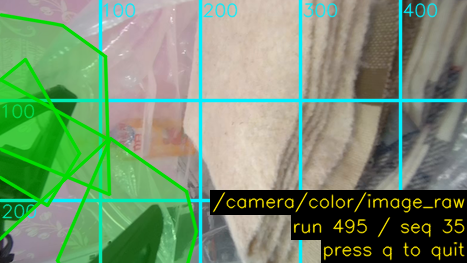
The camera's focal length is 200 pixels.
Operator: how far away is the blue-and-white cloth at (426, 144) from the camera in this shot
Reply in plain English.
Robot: The camera is separated from the blue-and-white cloth at (426, 144) by 14.7 cm.
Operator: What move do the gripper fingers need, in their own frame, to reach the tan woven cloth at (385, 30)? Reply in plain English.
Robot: Along the gripper's own axes, the tan woven cloth at (385, 30) is offset from the fingertips by 8.3 cm to the right, 7.0 cm up and 6.6 cm forward.
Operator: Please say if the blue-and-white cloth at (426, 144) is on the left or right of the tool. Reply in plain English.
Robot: Aligning the TCP with the blue-and-white cloth at (426, 144) requires a shift to the right.
